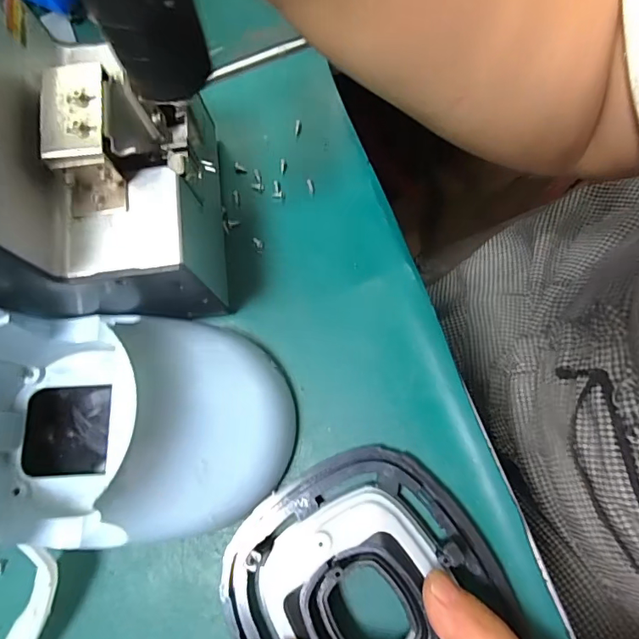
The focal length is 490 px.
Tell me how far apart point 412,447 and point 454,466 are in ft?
0.083

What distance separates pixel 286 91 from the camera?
1.067 feet

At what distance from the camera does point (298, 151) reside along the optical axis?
0.323 meters

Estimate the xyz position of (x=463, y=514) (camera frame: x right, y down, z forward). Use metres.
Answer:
(0.078, 0.105, 0.250)

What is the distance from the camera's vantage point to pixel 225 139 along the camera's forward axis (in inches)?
12.83

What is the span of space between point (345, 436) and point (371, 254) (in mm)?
109

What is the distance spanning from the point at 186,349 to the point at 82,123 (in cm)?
10.7

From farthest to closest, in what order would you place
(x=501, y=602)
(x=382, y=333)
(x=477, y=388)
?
(x=477, y=388)
(x=382, y=333)
(x=501, y=602)

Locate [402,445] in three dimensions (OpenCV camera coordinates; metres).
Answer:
(0.047, 0.071, 0.265)

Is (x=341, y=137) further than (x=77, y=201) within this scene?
Yes

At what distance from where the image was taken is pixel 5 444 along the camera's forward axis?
0.837 ft

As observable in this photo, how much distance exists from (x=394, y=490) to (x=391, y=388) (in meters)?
0.056

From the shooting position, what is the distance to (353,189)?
0.307 metres

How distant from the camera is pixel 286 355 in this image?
288mm

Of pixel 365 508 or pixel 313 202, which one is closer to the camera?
pixel 365 508

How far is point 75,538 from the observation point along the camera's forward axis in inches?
9.06

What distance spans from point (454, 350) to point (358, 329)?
0.240 m

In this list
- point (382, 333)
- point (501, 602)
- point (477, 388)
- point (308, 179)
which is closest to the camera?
point (501, 602)

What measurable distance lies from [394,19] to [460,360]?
36.0 centimetres

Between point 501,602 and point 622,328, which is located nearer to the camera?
point 501,602

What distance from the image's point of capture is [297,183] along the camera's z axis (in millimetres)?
317

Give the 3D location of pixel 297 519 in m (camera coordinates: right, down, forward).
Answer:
(-0.010, 0.107, 0.254)

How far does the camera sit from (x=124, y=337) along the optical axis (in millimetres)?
230
